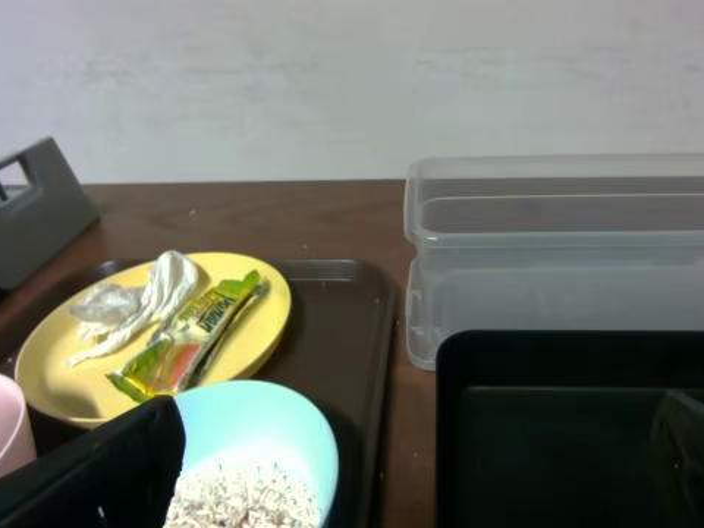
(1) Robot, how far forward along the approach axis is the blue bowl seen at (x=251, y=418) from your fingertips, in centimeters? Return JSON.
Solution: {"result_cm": 12.5}
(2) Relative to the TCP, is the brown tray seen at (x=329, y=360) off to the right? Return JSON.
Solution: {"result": false}
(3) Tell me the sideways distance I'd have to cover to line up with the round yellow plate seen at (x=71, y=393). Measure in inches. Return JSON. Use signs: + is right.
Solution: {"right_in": -8.7}
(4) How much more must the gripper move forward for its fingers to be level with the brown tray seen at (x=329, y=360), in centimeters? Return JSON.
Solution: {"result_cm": 20.5}
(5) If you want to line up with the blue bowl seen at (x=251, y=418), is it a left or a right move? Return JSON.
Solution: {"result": "left"}
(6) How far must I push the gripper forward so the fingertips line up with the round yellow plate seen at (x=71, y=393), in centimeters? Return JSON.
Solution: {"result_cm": 17.0}
